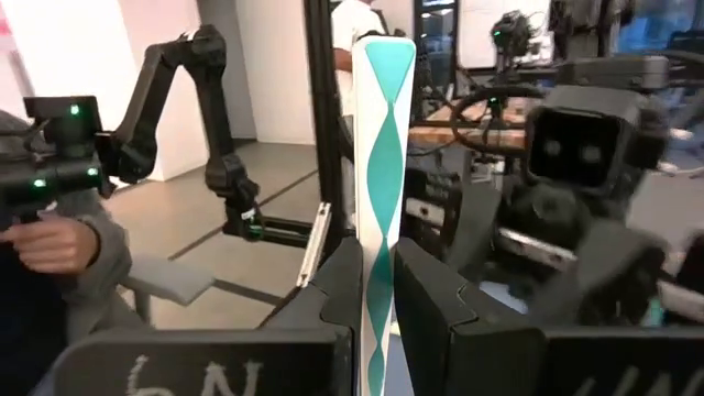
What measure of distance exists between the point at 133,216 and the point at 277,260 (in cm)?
162.8

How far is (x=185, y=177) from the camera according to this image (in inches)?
157.80

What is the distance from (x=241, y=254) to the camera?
2.38 meters

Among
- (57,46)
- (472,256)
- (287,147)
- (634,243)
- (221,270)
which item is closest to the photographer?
(634,243)

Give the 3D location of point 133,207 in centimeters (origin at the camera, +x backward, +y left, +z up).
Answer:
(-327.2, 198.3, -10.7)

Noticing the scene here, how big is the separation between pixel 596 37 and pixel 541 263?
26.3 centimetres

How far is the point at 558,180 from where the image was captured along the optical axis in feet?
0.61

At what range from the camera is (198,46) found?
609 mm

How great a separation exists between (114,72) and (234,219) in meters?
3.40

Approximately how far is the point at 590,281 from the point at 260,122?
478.5cm

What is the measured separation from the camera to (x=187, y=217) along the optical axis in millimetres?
3000

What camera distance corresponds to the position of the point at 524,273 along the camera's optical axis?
0.646 feet

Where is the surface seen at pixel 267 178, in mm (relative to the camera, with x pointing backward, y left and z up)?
(-3674, 832, 175)

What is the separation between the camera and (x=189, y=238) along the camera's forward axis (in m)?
2.63

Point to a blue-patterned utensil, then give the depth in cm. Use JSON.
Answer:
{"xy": [383, 188], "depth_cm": 9.5}

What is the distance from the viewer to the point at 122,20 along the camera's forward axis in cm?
315.9

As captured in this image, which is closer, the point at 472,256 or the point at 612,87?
the point at 472,256

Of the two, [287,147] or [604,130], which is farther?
[287,147]
